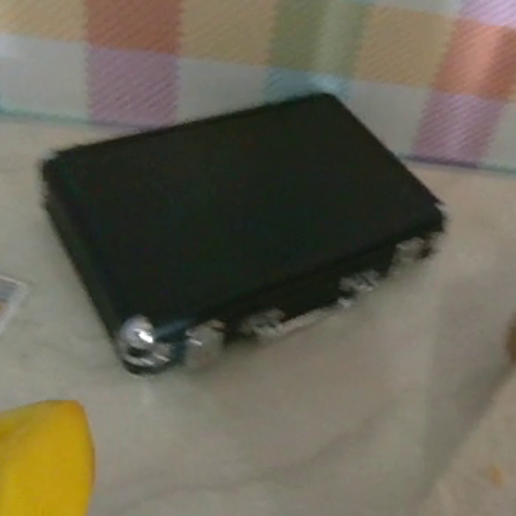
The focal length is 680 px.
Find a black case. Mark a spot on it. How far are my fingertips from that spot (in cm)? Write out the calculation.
Where the fingertips would meet: at (361, 437), depth: about 9.3 cm
Black case: at (213, 231), depth: about 53.3 cm
Forward = object depth - fingertip depth = 53.3 - 9.3 = 44.0 cm
Right of the fingertips: about -11.2 cm
Down from the fingertips: about 0.4 cm
Total distance = sqrt(forward^2 + right^2 + down^2) = sqrt(44.0^2 + (-11.2)^2 + 0.4^2) = 45.4 cm
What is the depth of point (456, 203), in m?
0.723
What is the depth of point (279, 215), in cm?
56.0
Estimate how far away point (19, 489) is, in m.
0.076
